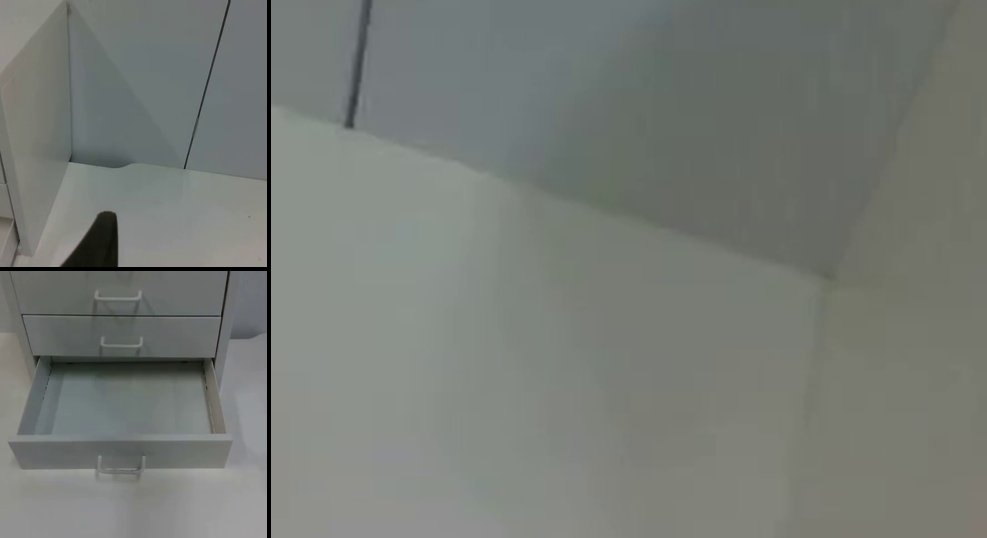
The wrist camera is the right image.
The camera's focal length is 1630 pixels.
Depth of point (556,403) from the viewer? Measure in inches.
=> Depth: 22.7 in.
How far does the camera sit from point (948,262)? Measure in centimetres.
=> Roughly 41.9 cm.
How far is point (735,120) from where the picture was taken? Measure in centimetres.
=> I'd say 60.4 cm.
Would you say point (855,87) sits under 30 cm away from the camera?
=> no
